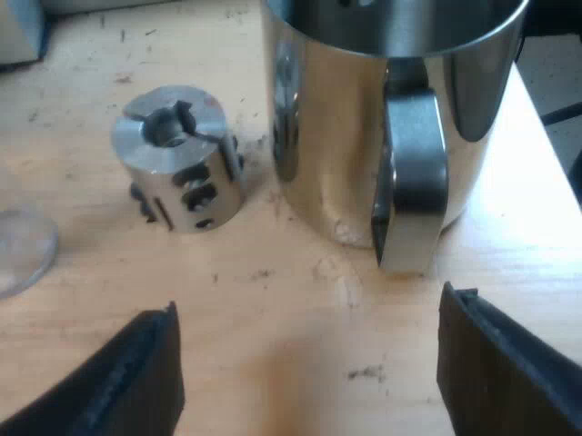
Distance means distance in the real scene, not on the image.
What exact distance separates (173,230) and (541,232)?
0.140m

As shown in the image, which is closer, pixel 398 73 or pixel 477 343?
pixel 477 343

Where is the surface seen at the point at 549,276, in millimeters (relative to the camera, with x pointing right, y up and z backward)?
(89, -17, -198)

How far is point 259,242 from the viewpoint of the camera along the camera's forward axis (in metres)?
0.214

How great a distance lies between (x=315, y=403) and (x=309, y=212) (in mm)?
68

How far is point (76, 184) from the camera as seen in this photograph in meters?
0.235

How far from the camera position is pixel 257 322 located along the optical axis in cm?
19.6

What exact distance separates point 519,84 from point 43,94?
0.220 m

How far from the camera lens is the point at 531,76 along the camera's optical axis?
1.194 metres

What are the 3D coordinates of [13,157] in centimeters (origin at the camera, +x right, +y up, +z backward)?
(-12.5, 3.1, -24.5)

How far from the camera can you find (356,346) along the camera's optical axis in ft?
0.620

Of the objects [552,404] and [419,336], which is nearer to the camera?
[552,404]

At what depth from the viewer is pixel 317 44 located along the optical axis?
0.448 ft

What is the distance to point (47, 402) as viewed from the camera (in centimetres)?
7.5

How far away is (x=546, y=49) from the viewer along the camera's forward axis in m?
1.234

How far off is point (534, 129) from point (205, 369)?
6.49 inches

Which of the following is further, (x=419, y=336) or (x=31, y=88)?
(x=31, y=88)

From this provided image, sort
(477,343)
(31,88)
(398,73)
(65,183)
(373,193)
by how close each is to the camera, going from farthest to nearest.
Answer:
1. (31,88)
2. (65,183)
3. (373,193)
4. (398,73)
5. (477,343)

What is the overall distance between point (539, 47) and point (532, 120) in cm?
114.6

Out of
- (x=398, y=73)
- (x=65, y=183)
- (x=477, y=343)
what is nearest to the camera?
(x=477, y=343)

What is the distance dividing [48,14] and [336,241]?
20.1cm

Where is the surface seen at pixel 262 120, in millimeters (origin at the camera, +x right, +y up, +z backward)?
(-16, 48, -248)

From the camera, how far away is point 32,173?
24.0cm
